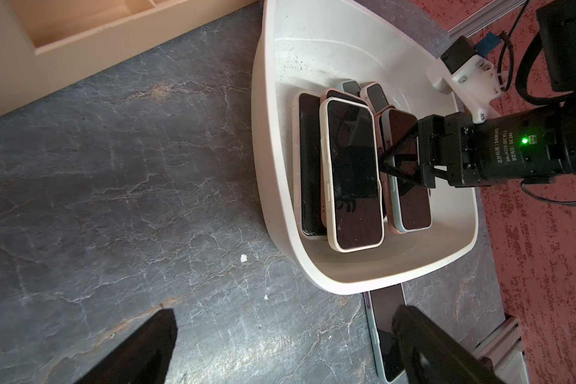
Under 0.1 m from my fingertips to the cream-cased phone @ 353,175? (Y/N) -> N
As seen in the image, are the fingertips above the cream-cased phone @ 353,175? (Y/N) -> N
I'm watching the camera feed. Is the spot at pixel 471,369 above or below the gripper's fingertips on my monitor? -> below
